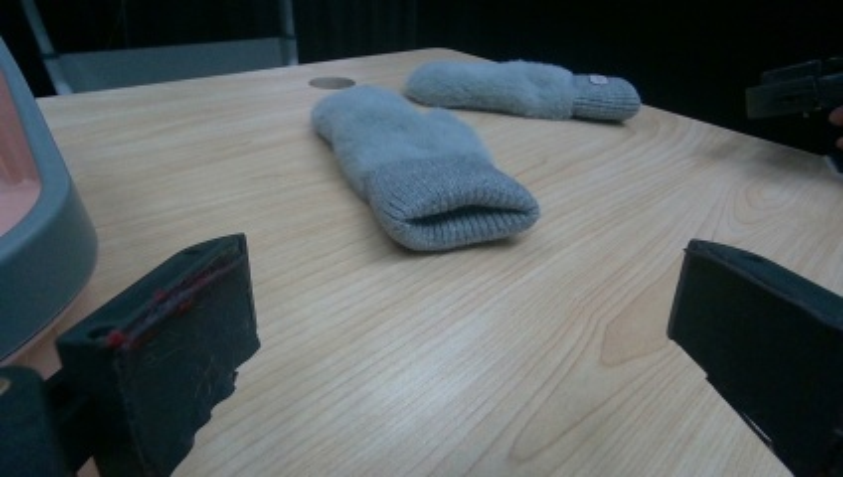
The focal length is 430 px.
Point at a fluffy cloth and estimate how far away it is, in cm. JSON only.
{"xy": [533, 90], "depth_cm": 40.7}
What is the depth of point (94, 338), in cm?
5.3
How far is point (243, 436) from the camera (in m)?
0.137
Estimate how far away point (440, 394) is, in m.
0.154
